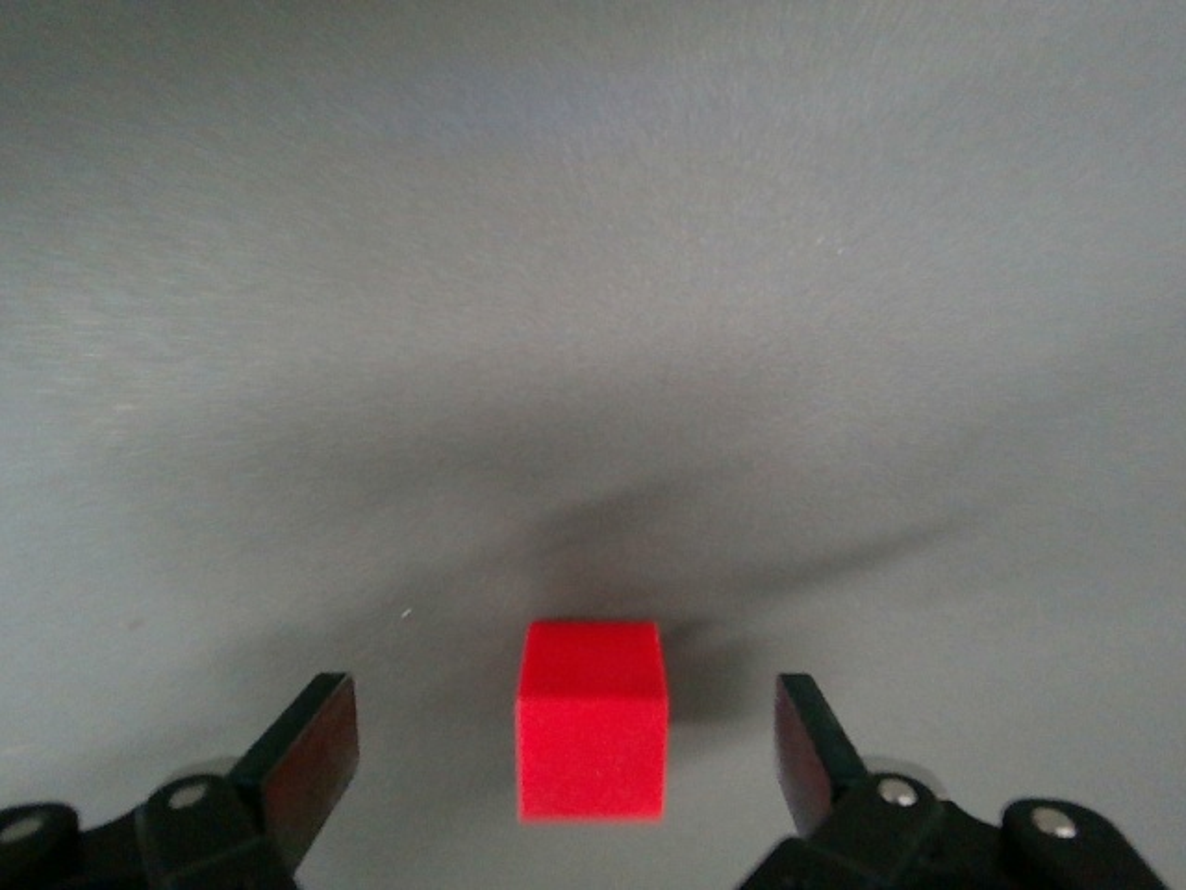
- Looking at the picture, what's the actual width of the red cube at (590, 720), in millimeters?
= 33
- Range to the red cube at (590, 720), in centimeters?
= 15.8
